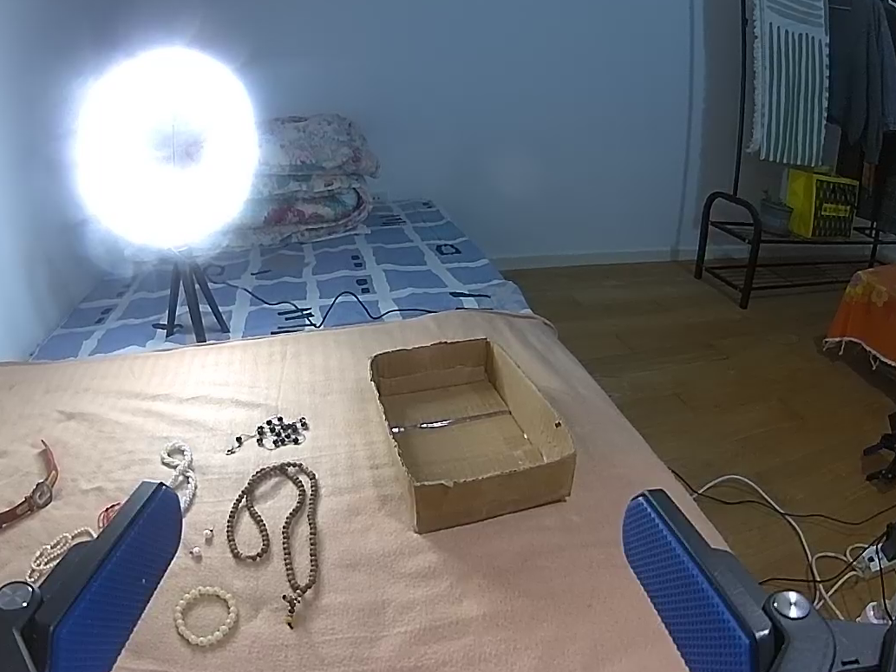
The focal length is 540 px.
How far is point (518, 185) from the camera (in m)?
1.973
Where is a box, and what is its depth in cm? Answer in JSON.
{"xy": [482, 446], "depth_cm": 59.0}
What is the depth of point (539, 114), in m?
1.861
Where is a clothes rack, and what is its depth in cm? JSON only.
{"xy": [829, 262], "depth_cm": 209.4}
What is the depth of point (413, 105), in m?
1.784
